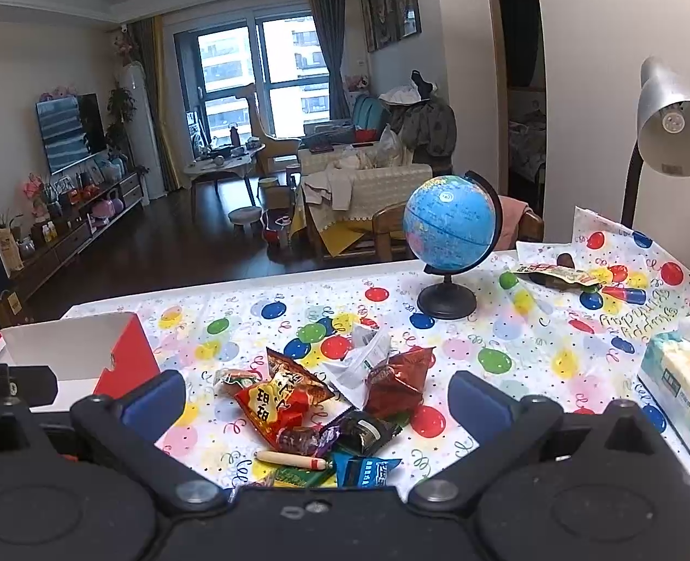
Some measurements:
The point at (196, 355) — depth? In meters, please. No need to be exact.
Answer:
I'd estimate 0.58 meters.
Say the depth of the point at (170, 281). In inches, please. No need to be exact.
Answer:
Its depth is about 99 inches.
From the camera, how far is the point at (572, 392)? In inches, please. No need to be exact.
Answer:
Somewhere near 17 inches.
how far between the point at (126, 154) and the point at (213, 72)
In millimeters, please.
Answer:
About 1493 millimeters.
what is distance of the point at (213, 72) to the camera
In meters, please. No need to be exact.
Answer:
It's about 4.42 meters away.
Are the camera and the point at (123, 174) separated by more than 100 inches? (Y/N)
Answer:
Y
